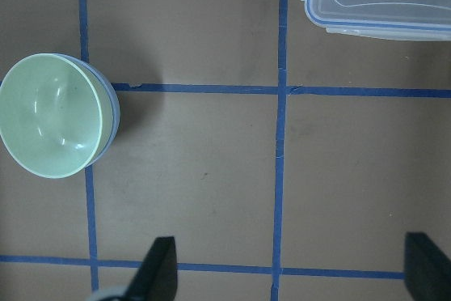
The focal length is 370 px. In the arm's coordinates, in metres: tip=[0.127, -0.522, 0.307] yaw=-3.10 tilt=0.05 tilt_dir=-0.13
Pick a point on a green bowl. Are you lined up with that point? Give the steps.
Green bowl: pixel (56, 111)
Where the gripper would land: (283, 133)
Offset right in the image ≈ -0.283 m
Offset up in the image ≈ 0.034 m
Image right, in the arm's axes = (cos(yaw), sin(yaw)) = (cos(-3.10), sin(-3.10)) = (-0.999, -0.042)
Image up, in the arm's axes = (-sin(yaw), cos(yaw)) = (0.042, -0.999)
Move = offset right · image right + offset up · image up = -0.283 · (-0.999, -0.042) + 0.034 · (0.042, -0.999) = (0.284, -0.022) m
Target = tip + move = (0.127, -0.522) + (0.284, -0.022) = (0.411, -0.544) m
Length of the move = √(0.284² + (-0.022)²) = 0.285 m
Lined up (within 0.02 m)? 0.285 ≥ 0.02, so no
